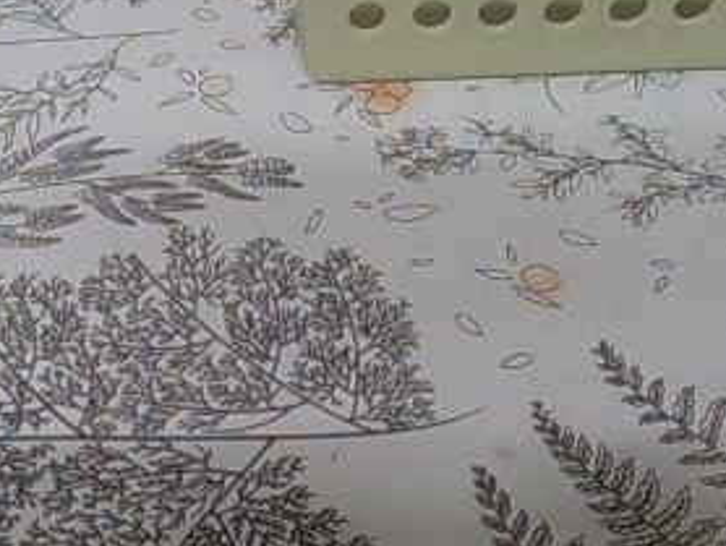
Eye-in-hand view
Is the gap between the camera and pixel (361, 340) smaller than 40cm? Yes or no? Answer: yes
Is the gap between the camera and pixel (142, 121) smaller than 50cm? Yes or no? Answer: yes
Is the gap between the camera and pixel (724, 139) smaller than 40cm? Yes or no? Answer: yes
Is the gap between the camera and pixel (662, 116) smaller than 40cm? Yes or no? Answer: yes
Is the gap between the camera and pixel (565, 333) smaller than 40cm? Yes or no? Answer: yes
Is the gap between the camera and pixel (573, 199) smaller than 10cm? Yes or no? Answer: no
